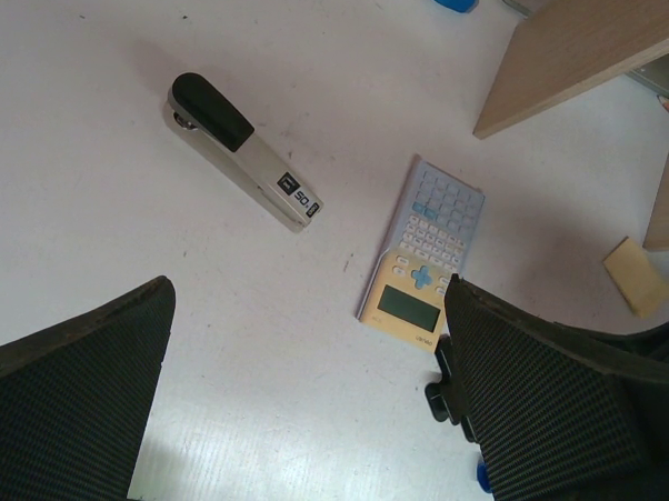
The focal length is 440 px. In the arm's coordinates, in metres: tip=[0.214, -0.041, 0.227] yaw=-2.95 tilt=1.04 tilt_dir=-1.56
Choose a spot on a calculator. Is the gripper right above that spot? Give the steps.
Calculator: pixel (430, 233)
Where the gripper would land: (228, 290)
Error right in the image ≈ 0.178 m
Error up in the image ≈ 0.052 m
Image right, in the arm's axes = (cos(yaw), sin(yaw)) = (cos(-2.95), sin(-2.95)) = (-0.982, -0.190)
Image up, in the arm's axes = (-sin(yaw), cos(yaw)) = (0.190, -0.982)
Move = error right × image right + error up × image up = 0.178 × (-0.982, -0.190) + 0.052 × (0.190, -0.982) = (-0.165, -0.085) m
Target = tip + move = (0.214, -0.041) + (-0.165, -0.085) = (0.049, -0.126) m
Length of the move = √((-0.165)² + (-0.085)²) = 0.186 m
Lined up (within 0.02 m)? 0.186 ≥ 0.02, so no
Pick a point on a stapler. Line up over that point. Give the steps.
Stapler: pixel (200, 114)
Where the gripper would land: (228, 290)
Error right in the image ≈ -0.031 m
Error up in the image ≈ 0.123 m
Image right, in the arm's axes = (cos(yaw), sin(yaw)) = (cos(-2.95), sin(-2.95)) = (-0.982, -0.190)
Image up, in the arm's axes = (-sin(yaw), cos(yaw)) = (0.190, -0.982)
Move = error right × image right + error up × image up = -0.031 × (-0.982, -0.190) + 0.123 × (0.190, -0.982) = (0.054, -0.115) m
Target = tip + move = (0.214, -0.041) + (0.054, -0.115) = (0.268, -0.156) m
Length of the move = √(0.054² + (-0.115)²) = 0.127 m
Lined up already (within 0.02 m)? 0.127 ≥ 0.02, so no
